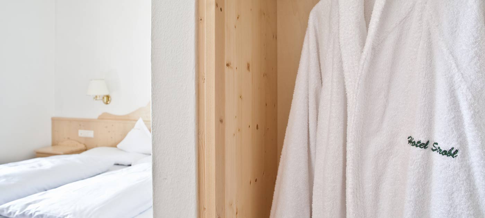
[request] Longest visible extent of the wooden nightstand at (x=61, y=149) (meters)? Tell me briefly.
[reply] Approximately 0.52m.
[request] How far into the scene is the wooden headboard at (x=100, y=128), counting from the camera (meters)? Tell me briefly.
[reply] Around 3.57m.
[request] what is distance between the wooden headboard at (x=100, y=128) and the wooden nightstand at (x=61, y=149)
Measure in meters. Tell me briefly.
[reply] Close to 0.43m.
